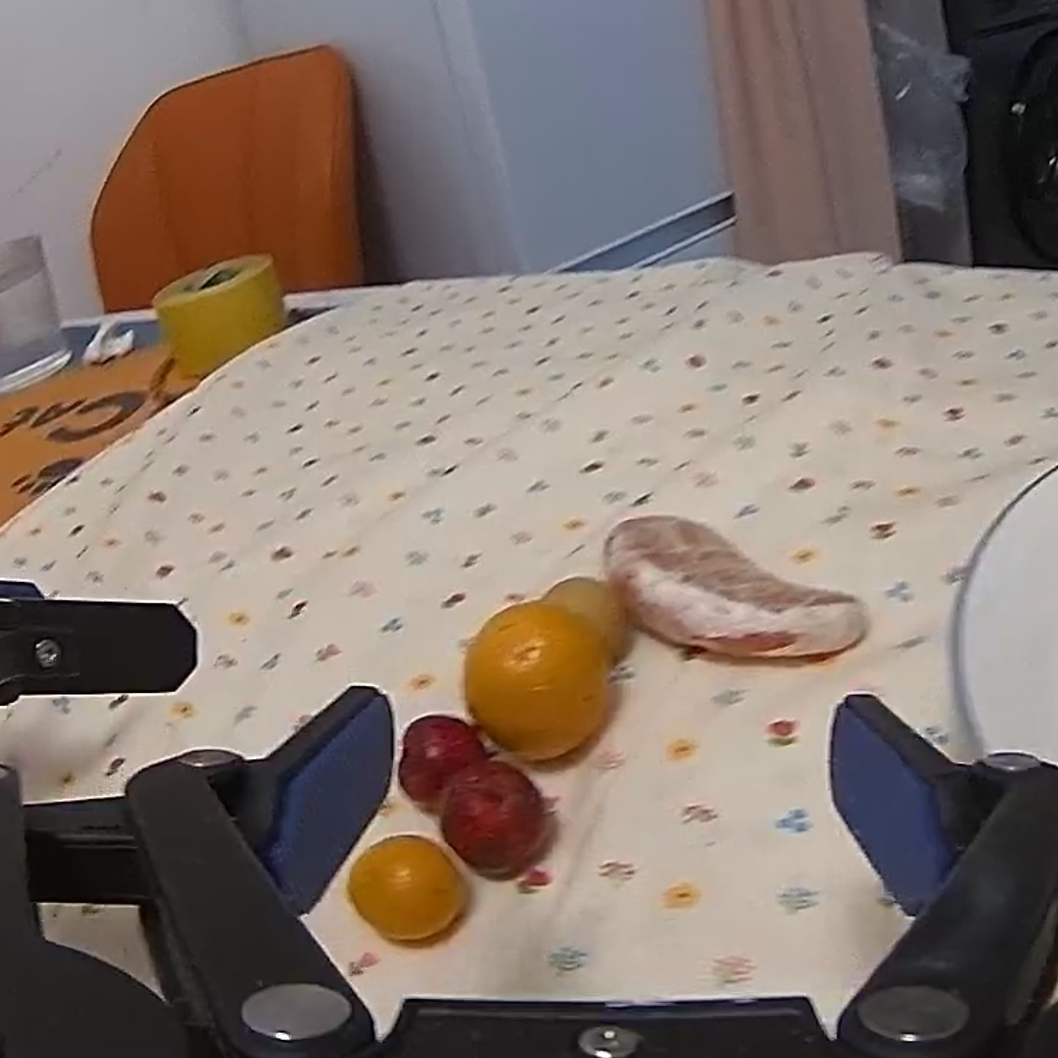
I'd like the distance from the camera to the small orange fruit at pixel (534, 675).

251 millimeters

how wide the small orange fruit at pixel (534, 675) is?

36 millimeters

